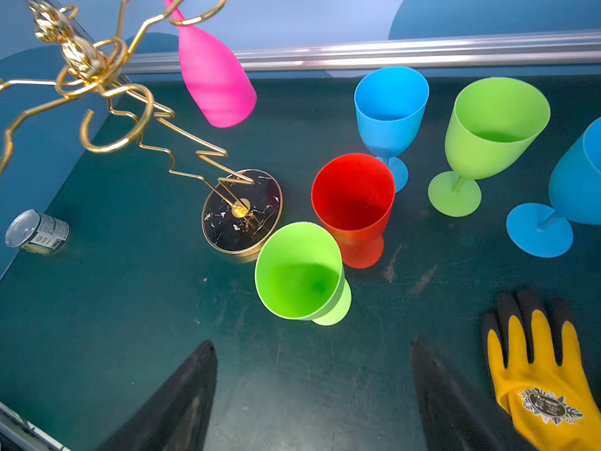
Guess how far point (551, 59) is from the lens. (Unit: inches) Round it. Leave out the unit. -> 15
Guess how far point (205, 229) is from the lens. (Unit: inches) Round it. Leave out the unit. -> 18
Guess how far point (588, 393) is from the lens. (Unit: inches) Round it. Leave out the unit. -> 10
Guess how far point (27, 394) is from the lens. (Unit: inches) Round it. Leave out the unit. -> 18
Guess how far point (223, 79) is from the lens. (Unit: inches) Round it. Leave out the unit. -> 13
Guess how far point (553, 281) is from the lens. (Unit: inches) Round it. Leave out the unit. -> 12
